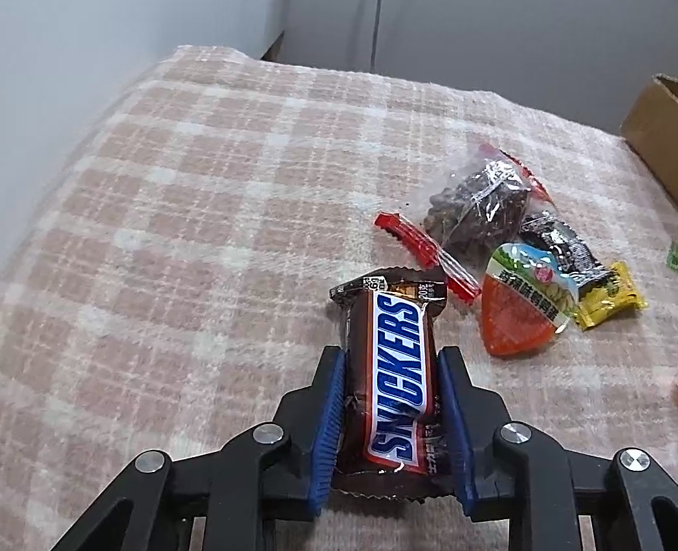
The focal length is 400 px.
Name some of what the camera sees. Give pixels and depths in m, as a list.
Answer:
- checked cloth (173, 227): 0.154 m

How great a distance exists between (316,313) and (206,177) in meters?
0.085

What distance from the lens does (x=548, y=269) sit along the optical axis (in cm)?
13.8

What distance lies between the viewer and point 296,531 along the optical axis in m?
0.096

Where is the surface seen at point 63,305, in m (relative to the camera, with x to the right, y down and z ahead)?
(-0.108, 0.013, 0.128)

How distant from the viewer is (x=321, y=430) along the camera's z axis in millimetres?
81

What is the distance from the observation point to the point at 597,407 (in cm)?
12.3

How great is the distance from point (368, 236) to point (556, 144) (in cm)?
15.8

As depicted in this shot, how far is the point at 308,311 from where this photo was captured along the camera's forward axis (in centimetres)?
13.9

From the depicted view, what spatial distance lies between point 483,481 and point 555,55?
0.689 m

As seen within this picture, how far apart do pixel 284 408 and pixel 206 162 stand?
0.430ft

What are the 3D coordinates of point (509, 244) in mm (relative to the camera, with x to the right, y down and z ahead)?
(66, -12, 144)

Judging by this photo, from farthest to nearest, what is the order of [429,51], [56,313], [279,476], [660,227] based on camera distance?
1. [429,51]
2. [660,227]
3. [56,313]
4. [279,476]

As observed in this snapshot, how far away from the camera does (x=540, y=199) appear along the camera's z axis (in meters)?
0.165

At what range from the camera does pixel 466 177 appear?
0.546 feet

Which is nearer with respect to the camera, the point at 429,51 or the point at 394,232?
the point at 394,232

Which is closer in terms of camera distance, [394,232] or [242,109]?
[394,232]

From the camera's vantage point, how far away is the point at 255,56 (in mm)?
472
